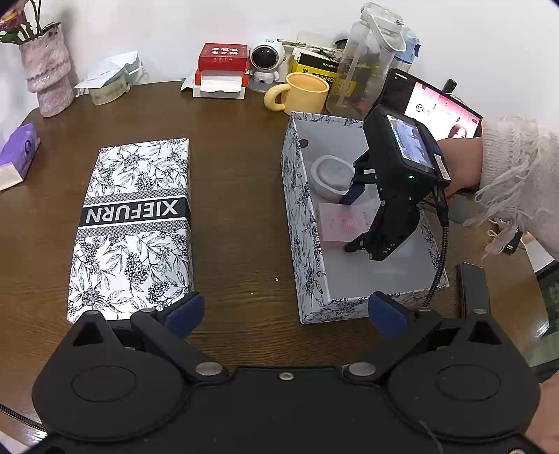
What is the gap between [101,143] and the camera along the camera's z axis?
39.0 centimetres

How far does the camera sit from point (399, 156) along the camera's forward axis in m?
0.196

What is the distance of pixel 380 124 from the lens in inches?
8.46

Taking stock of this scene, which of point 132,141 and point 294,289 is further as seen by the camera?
point 132,141

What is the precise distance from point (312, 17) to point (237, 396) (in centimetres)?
68.0

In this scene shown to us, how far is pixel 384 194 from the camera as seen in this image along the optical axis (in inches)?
11.05

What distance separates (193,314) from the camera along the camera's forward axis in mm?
123

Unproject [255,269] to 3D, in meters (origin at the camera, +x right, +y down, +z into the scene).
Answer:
(-0.039, 0.050, 0.328)

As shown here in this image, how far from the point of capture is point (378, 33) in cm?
35.3

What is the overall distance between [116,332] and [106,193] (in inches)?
11.83

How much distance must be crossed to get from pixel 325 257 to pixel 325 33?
1.772 feet

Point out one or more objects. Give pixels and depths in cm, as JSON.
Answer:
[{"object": "brown table", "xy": [237, 195], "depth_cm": 38.2}, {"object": "open patterned box", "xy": [304, 223], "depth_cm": 29.2}]

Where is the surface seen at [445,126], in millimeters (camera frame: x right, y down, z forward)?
(331, -216, 438)

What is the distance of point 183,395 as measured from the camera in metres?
0.046

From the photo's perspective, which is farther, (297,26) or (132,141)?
(297,26)

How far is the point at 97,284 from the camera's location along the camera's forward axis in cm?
23.4

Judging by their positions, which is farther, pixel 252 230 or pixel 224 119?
pixel 224 119
